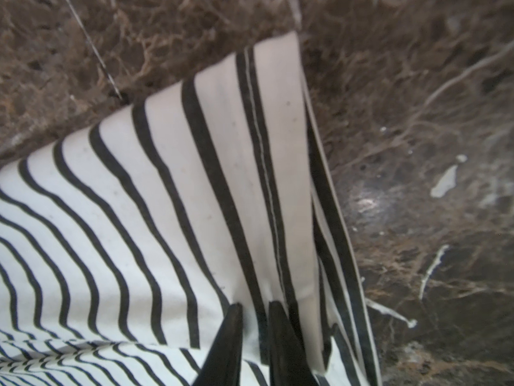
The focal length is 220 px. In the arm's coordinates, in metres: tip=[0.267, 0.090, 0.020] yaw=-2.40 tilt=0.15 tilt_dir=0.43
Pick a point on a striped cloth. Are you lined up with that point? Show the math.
Striped cloth: pixel (173, 215)
Where the gripper would land: (256, 315)
Error right in the image ~ -0.034 m
Error up in the image ~ 0.043 m
Image right, in the arm's axes = (cos(yaw), sin(yaw)) = (cos(-2.40), sin(-2.40)) = (-0.737, -0.675)
Image up, in the arm's axes = (-sin(yaw), cos(yaw)) = (0.675, -0.737)
Move = error right * image right + error up * image up = -0.034 * (-0.737, -0.675) + 0.043 * (0.675, -0.737) = (0.054, -0.009) m
New position = tip + move = (0.267, 0.090) + (0.054, -0.009) = (0.321, 0.081) m
Length of the move = sqrt(0.054**2 + (-0.009)**2) = 0.055 m
Lined up (within 0.02 m)? 0.055 >= 0.02, so no
